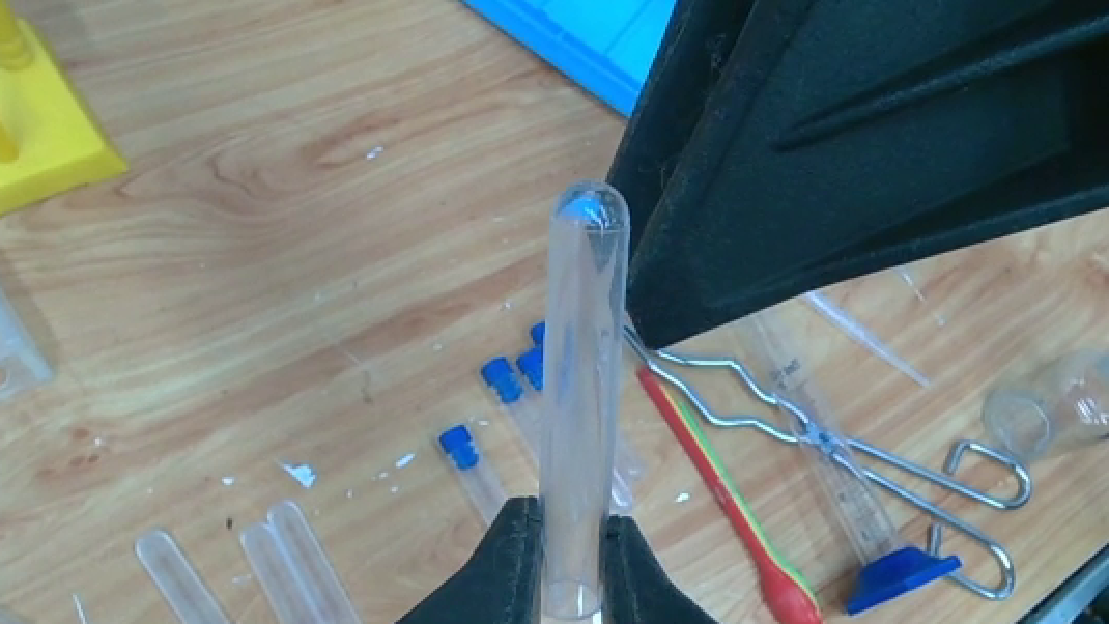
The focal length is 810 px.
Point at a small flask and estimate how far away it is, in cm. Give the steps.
Location: (1078, 401)
Opposite edges: (1061, 360), (1092, 441)
Apparent span = √((1092 - 1061)² + (441 - 360)²) = 87 px
True span ≈ 4.2 cm
Distance from the camera = focal length · true span / apparent span = 810 · 4.2 / 87 = 39.1 cm
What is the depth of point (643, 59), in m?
0.435
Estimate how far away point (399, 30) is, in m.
0.409
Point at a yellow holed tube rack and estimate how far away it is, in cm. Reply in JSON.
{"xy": [1, 133], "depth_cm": 31.2}
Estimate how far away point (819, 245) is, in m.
0.126
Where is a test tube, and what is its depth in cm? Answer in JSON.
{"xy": [591, 220], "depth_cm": 12.8}
